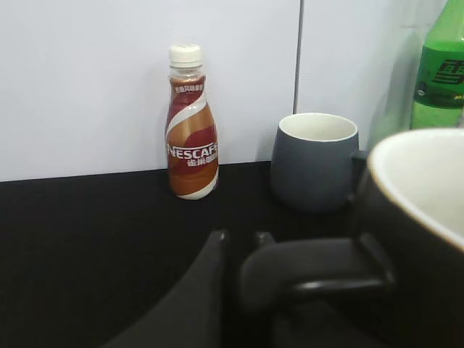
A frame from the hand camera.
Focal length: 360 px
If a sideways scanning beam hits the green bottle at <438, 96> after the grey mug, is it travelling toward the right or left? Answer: Right.
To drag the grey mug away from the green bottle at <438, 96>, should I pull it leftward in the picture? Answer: Yes.
